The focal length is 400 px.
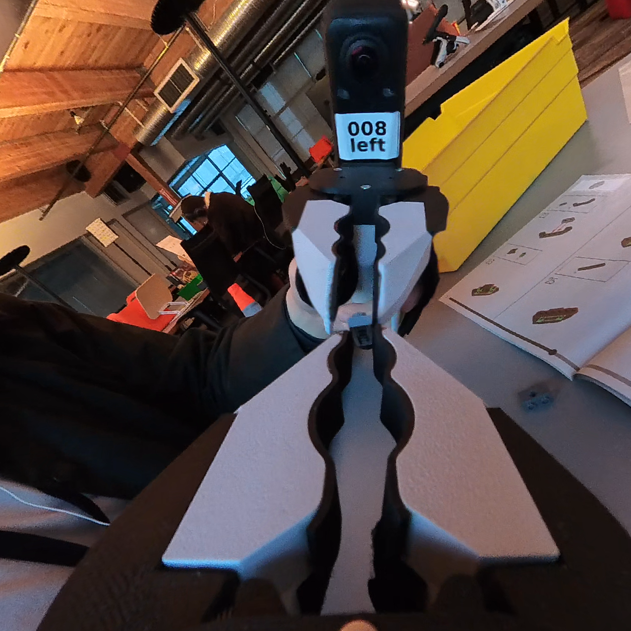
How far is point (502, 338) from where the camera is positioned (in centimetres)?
27.3

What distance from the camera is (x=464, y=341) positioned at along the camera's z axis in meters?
0.304

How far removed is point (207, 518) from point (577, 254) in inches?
12.49

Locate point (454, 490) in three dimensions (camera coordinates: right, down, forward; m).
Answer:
(0.026, 0.033, 0.069)

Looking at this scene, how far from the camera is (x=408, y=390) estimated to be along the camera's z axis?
0.323ft

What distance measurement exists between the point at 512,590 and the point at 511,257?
0.350 m

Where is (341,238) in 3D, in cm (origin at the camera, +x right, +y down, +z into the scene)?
(1.4, -3.3, 19.2)

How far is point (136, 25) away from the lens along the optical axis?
17.158 feet

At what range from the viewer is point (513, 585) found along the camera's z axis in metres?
0.052

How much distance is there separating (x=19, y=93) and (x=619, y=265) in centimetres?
584.1

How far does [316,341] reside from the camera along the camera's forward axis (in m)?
0.338

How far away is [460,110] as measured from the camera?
0.606 meters

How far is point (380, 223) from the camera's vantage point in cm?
21.3

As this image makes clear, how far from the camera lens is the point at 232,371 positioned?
0.420 metres

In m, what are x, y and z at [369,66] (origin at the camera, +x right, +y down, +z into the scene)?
(0.032, -0.131, 0.235)
